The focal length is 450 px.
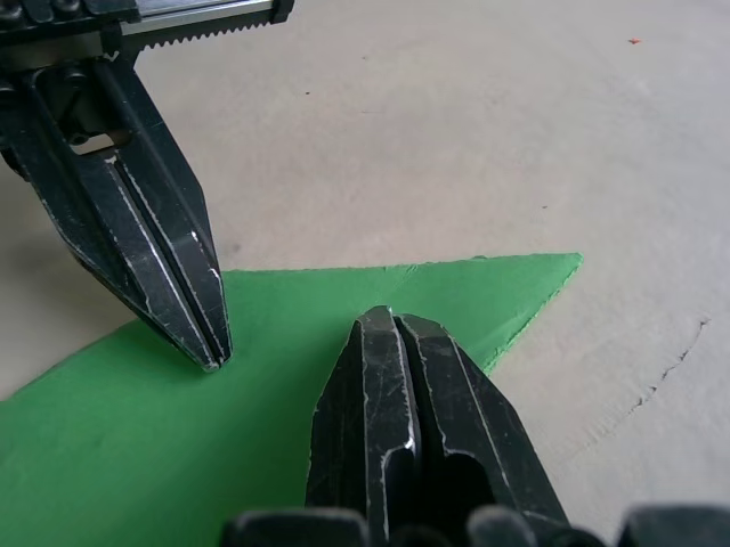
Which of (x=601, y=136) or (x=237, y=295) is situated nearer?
(x=237, y=295)

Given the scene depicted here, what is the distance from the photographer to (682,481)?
0.085 meters

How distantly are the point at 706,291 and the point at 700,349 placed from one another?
17 millimetres

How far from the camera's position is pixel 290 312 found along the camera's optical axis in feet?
0.376

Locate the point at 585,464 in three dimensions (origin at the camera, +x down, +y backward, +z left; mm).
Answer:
(38, -88, -44)

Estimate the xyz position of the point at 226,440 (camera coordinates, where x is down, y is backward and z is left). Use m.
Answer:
(0.037, -0.096, 0.030)

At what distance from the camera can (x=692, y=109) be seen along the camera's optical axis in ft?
0.467

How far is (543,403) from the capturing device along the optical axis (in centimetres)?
9.5

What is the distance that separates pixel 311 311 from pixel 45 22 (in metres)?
0.083

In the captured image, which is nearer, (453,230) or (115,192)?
(115,192)

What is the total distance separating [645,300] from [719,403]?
2.6 centimetres

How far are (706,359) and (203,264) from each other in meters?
0.114

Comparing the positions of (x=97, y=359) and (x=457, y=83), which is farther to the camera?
(x=457, y=83)

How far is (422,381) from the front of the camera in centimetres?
6.8

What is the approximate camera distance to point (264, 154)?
0.494 ft

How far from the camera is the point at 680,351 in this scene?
0.099 m

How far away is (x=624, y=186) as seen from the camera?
128 millimetres

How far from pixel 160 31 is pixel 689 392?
0.146 metres

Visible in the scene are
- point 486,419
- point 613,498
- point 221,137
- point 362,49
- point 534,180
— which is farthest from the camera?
point 362,49

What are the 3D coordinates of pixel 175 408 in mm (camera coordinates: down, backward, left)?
(31, -101, 43)

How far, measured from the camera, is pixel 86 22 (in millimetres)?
93

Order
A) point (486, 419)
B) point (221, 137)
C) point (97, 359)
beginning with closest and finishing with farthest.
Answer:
point (486, 419) → point (97, 359) → point (221, 137)

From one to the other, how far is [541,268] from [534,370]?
1.12 inches
